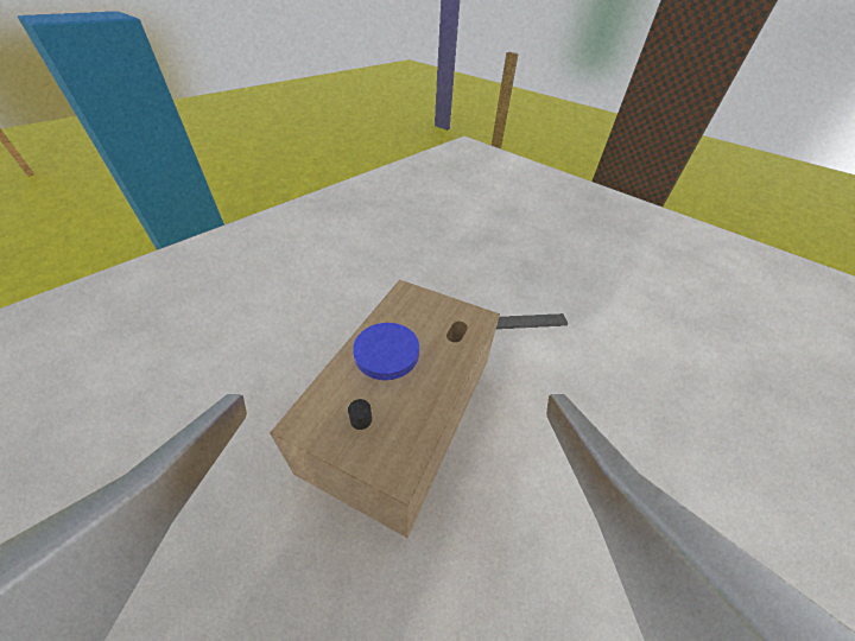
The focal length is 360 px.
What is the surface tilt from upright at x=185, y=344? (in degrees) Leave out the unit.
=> 90
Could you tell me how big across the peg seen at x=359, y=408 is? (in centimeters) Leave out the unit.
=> 1
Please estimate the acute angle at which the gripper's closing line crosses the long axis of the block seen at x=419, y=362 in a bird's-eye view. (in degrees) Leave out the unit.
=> 64
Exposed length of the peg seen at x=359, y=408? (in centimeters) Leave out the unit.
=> 1
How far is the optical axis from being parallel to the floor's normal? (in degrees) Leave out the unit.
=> 44
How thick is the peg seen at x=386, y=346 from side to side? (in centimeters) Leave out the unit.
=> 4
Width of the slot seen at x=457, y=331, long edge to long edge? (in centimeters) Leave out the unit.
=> 1
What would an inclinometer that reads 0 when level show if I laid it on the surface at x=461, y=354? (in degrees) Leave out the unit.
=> 0
